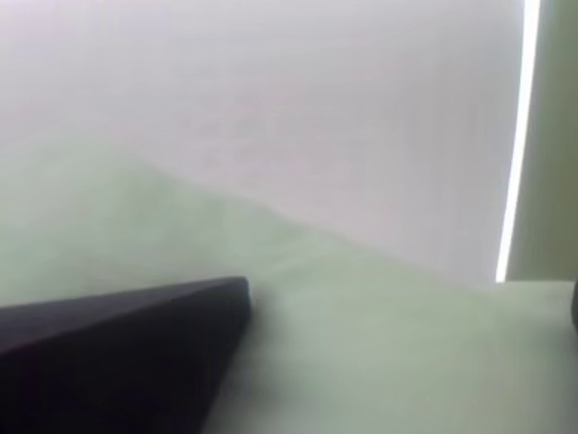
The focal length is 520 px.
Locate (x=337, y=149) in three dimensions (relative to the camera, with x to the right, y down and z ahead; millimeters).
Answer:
(48, -67, 514)

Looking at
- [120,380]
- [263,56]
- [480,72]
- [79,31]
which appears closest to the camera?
[120,380]

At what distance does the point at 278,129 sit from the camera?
486mm

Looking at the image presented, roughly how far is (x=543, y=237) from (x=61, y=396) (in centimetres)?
73.6

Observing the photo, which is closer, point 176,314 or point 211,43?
point 176,314

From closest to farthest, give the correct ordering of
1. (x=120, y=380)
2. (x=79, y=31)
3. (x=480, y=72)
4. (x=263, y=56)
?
1. (x=120, y=380)
2. (x=79, y=31)
3. (x=263, y=56)
4. (x=480, y=72)

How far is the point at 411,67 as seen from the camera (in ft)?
1.654

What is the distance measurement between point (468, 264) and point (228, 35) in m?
0.420

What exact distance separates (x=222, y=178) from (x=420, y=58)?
23.3cm

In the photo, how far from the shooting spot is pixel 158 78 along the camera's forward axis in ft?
1.417

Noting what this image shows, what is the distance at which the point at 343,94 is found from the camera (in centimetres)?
49.3

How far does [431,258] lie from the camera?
0.620 metres

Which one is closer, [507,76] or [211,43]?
[211,43]

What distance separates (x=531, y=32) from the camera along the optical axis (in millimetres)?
533

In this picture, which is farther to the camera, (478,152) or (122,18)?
(478,152)

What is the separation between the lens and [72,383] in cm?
6.2

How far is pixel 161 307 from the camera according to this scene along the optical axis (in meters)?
0.081

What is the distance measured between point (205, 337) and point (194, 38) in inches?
15.01

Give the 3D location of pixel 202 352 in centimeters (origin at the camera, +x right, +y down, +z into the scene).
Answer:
(-1.6, 2.5, 9.2)

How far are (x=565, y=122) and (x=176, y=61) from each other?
0.494 meters

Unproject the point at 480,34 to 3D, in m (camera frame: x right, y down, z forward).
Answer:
(0.203, -0.199, 0.512)

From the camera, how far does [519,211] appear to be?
643 millimetres

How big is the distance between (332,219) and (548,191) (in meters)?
0.325
